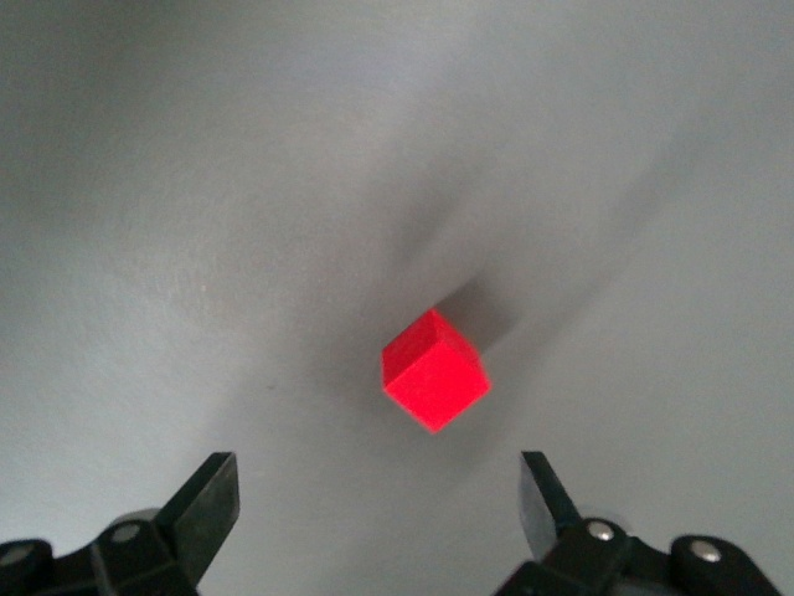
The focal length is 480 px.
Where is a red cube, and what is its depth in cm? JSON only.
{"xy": [434, 373], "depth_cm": 21.0}
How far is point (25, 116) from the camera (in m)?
0.196
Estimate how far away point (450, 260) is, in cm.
23.2
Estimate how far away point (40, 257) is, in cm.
21.9
